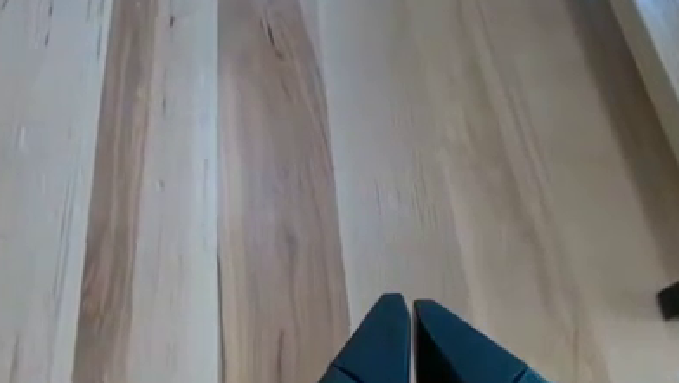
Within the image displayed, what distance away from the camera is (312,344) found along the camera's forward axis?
18.4 cm

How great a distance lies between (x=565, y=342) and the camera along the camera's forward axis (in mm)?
191

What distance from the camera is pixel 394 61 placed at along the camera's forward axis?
0.813ft

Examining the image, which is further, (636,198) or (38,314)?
(636,198)

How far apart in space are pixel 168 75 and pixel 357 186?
3.55 inches

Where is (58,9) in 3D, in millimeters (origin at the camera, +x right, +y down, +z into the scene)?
(-118, -76, 246)

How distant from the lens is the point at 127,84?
230mm

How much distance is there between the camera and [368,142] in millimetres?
226

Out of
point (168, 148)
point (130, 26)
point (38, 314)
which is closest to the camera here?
point (38, 314)

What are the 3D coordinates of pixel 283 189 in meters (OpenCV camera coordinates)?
(-0.021, 0.000, 0.212)

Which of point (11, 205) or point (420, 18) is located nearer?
point (11, 205)

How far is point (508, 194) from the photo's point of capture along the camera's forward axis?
0.219m

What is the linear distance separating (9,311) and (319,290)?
100mm

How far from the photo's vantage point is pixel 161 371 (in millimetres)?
176

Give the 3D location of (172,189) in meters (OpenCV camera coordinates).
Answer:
(-0.061, 0.000, 0.208)

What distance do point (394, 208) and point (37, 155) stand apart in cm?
13.3

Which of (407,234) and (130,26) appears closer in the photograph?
(407,234)

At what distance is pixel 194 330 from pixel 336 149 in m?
0.086

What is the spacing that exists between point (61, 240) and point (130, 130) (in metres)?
0.049

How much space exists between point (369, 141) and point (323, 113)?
23mm

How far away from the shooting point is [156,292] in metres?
0.189

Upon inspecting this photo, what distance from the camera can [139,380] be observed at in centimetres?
17.4

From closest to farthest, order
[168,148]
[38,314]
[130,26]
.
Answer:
[38,314]
[168,148]
[130,26]
